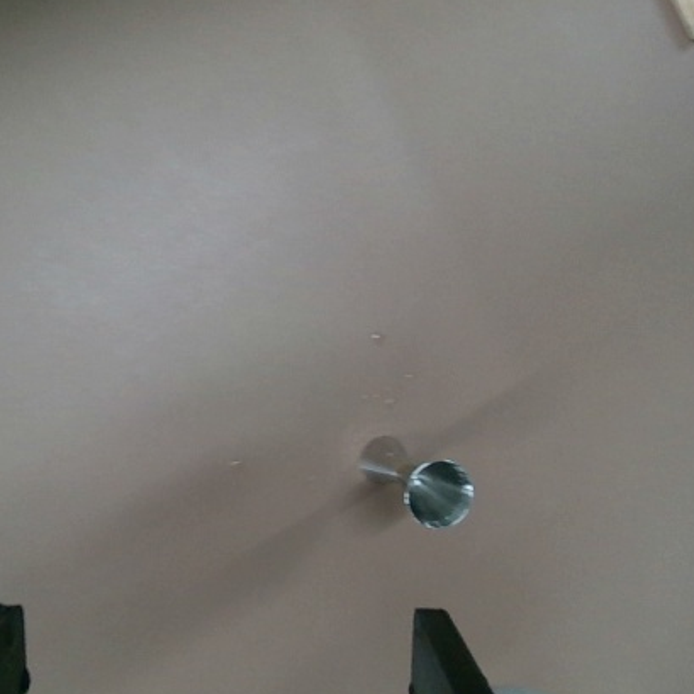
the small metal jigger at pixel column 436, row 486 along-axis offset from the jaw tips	30.1 cm
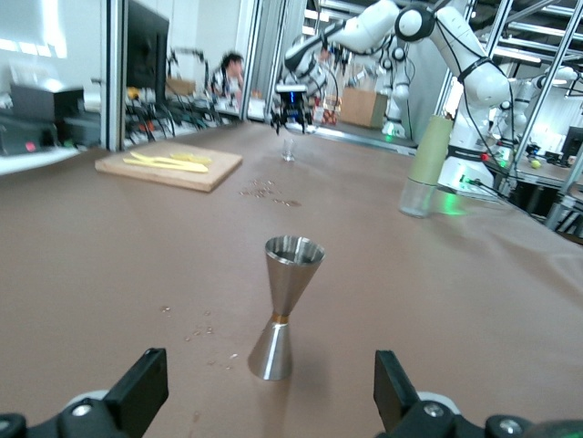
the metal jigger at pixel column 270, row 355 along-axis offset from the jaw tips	13.1 cm
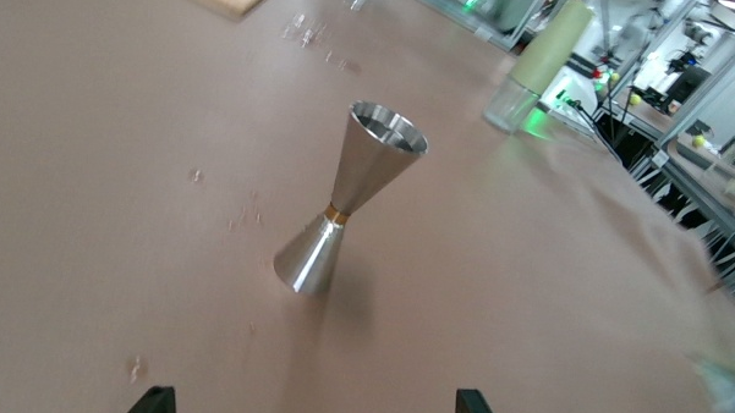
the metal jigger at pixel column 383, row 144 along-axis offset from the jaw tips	8.5 cm
